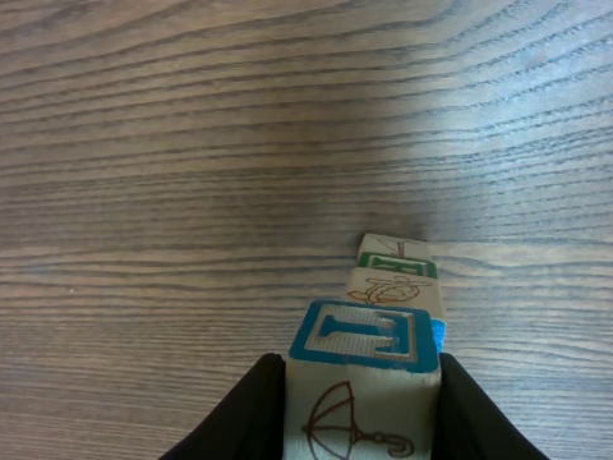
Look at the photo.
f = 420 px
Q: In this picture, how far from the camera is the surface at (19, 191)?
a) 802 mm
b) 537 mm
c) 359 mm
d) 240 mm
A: d) 240 mm
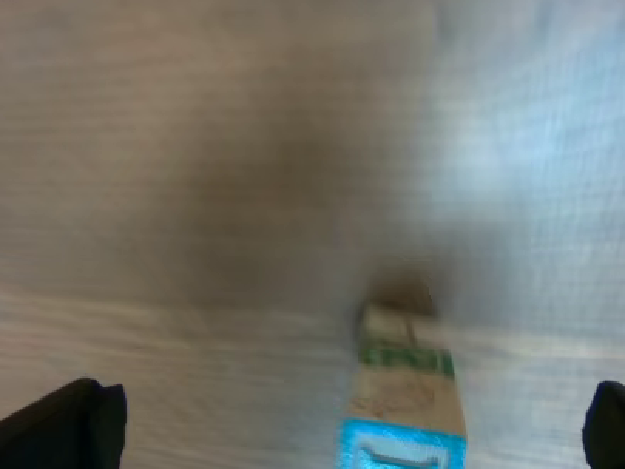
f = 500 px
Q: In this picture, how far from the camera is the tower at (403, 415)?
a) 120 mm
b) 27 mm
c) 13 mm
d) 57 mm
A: a) 120 mm
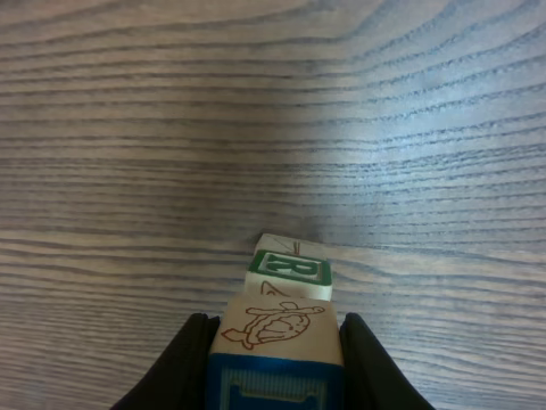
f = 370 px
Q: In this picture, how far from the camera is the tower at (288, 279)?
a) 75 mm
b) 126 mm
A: b) 126 mm
